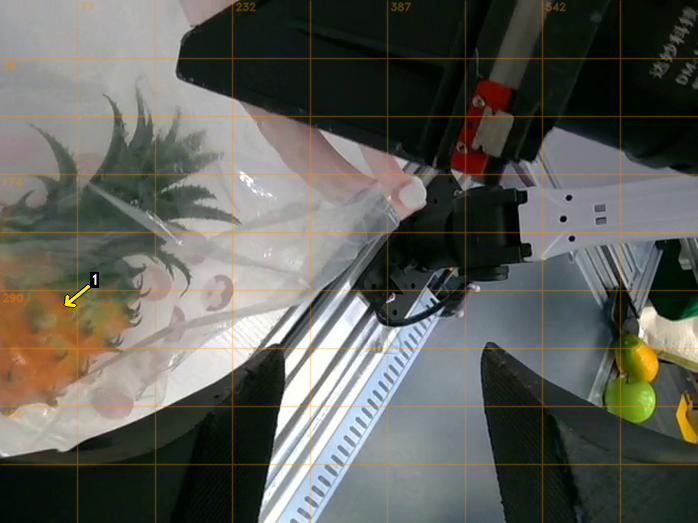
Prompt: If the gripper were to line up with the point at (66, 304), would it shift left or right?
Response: left

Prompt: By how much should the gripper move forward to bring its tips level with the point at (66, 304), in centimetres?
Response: 11.6

